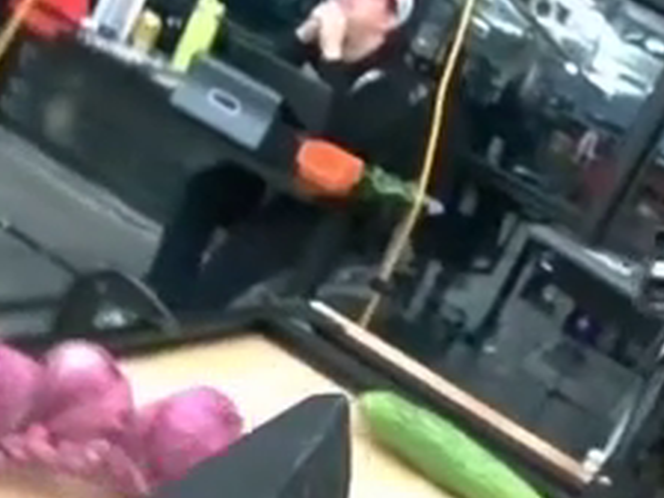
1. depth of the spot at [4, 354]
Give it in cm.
48.9 cm.
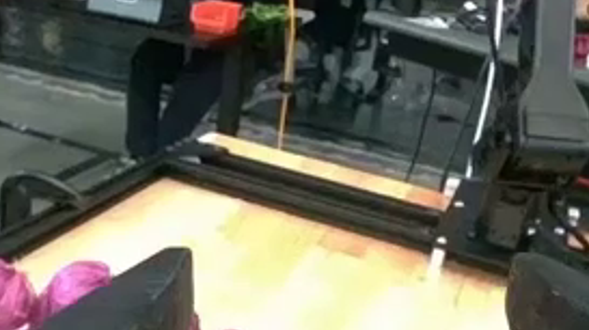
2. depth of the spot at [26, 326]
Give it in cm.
44.7 cm.
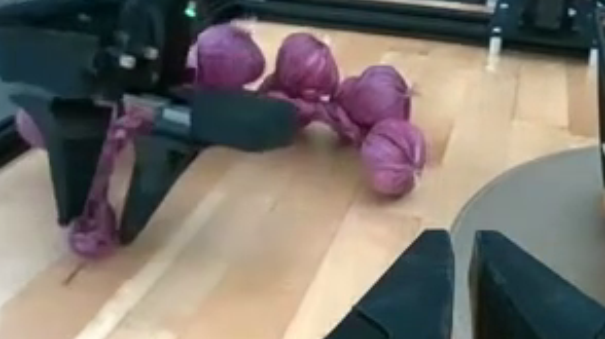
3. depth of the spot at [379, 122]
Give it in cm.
44.9 cm.
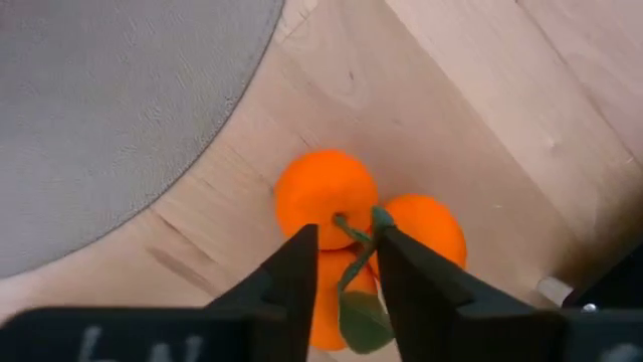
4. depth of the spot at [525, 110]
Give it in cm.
15.5 cm.
